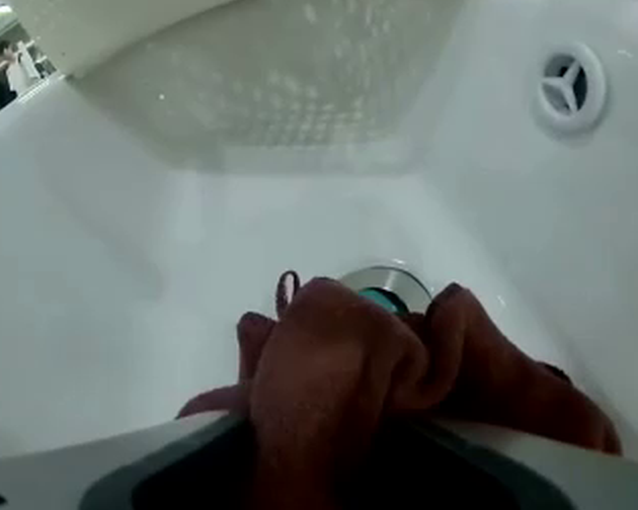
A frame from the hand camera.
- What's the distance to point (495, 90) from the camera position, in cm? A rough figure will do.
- Roughly 11 centimetres from the viewpoint.
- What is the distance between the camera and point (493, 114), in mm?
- 114 millimetres or so.
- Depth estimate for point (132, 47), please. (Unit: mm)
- Somewhere near 151 millimetres.
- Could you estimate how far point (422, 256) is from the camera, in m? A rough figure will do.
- I'd say 0.16 metres.
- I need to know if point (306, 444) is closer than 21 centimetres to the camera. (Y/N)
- Y
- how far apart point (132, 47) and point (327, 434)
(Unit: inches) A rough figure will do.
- Roughly 9 inches.
